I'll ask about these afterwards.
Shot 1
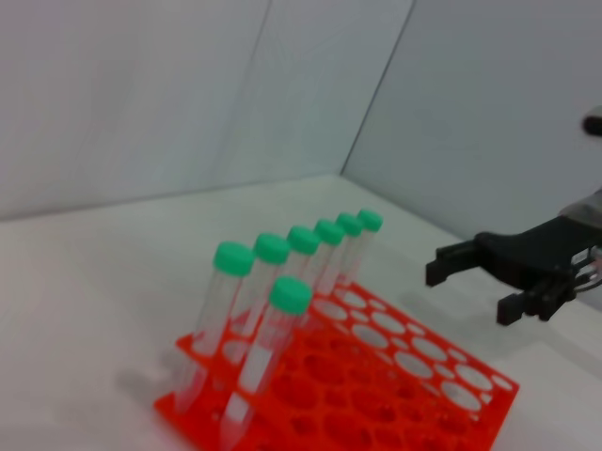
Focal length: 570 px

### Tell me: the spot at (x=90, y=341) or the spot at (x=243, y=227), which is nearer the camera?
the spot at (x=90, y=341)

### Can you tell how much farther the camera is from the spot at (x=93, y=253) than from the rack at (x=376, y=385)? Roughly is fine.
about 5 in

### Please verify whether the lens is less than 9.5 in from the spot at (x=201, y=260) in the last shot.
no

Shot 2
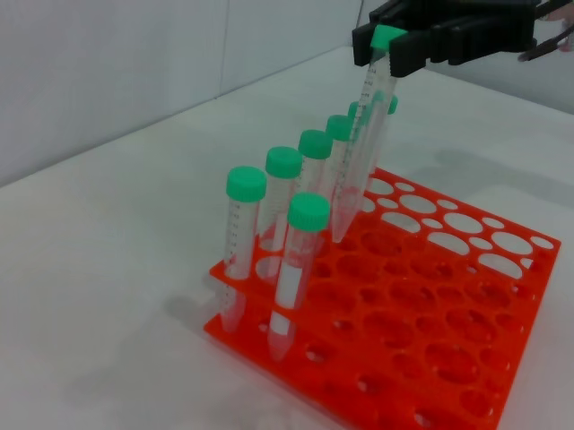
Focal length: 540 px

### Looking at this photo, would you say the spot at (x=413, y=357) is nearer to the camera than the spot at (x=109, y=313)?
yes

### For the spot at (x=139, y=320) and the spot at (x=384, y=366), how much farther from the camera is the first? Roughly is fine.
about 3 in

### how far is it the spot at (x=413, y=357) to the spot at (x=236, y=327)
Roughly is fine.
about 4 in

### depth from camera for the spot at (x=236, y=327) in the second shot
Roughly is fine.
about 13 in

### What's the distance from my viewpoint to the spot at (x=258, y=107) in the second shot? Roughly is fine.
about 26 in

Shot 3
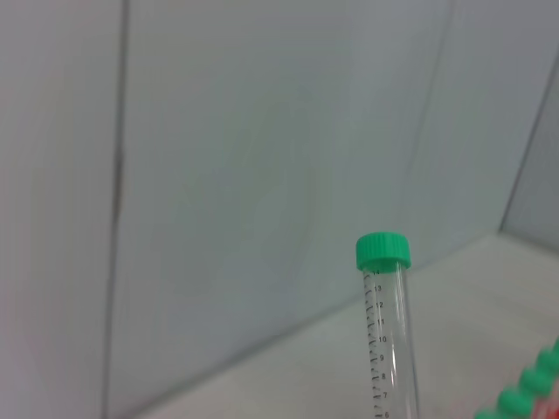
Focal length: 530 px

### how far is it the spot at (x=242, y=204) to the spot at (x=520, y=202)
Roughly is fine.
about 26 in

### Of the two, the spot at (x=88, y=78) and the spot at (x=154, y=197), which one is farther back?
the spot at (x=154, y=197)

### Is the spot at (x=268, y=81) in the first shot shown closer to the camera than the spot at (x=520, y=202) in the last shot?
yes

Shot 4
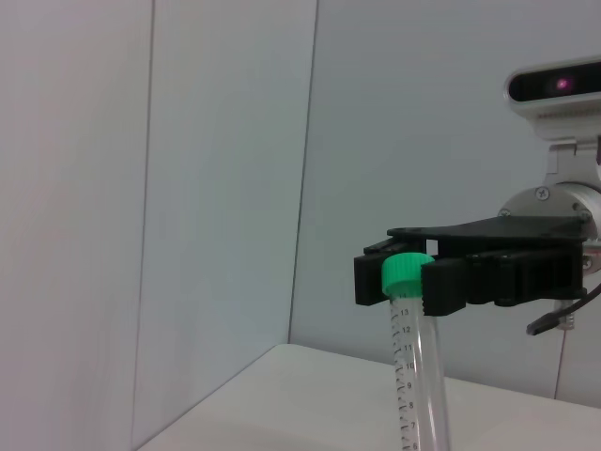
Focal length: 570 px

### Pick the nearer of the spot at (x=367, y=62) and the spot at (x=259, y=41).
the spot at (x=259, y=41)

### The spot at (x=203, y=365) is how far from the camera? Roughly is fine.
about 25 in

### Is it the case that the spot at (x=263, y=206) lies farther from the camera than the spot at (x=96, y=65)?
yes

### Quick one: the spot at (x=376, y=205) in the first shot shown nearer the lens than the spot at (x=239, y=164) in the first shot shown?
no

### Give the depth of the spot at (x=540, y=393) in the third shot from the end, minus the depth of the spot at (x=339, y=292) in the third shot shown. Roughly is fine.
-11 in

